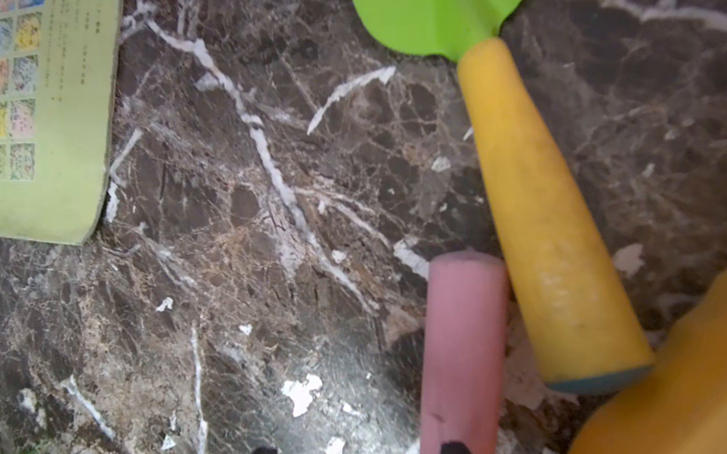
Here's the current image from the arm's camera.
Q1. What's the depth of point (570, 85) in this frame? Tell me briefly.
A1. Looks like 12.9 centimetres.

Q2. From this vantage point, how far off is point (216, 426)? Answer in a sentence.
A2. The depth is 15.4 centimetres.

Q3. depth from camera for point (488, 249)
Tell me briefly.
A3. Roughly 13.0 centimetres.

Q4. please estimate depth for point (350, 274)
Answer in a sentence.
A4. It's roughly 14.4 centimetres from the lens.

